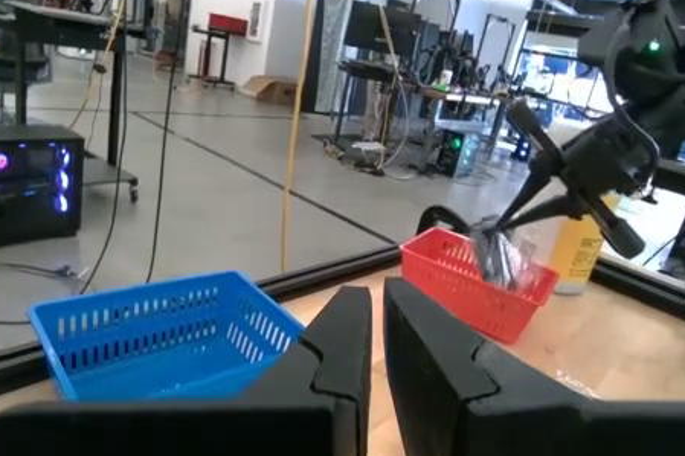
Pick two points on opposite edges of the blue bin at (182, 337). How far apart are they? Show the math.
Physical size ~ 15.5 cm
Edges: (48, 363), (298, 321)
Apparent size = sqrt((298 - 48)**2 + (363 - 321)**2) = 254 px
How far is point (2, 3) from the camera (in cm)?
263.8
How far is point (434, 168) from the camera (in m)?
4.733
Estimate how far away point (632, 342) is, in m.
0.538
